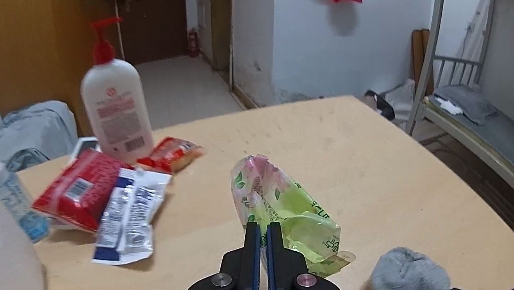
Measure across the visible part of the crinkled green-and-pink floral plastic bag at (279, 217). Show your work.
Real span ≈ 8.1 cm
Endpoints: (234, 166), (331, 274)
Span in the image = √((331 − 234)² + (274 − 166)²) = 145 px
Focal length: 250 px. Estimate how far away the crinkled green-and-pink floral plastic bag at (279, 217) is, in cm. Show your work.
Distance = focal length × real span / span in the image = 250 × 8.1 / 145 = 14.0 cm
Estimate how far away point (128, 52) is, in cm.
319.7
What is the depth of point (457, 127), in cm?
105.8
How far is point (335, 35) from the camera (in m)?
1.506
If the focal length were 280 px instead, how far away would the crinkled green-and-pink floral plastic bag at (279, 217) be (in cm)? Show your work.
Distance = focal length × real span / span in the image = 280 × 8.1 / 145 = 15.6 cm
